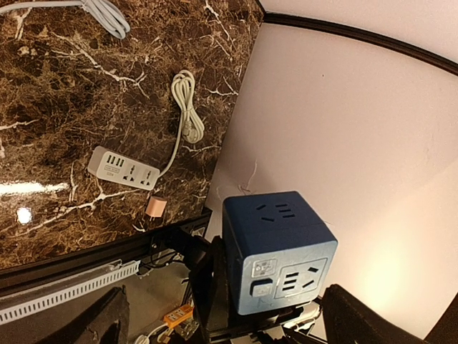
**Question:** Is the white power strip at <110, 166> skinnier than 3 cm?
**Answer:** Nope.

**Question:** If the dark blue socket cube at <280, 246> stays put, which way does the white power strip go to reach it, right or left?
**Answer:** Right.

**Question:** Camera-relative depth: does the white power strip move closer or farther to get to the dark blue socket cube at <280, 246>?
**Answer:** Closer.

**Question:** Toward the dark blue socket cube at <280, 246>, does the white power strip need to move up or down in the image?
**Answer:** Down.

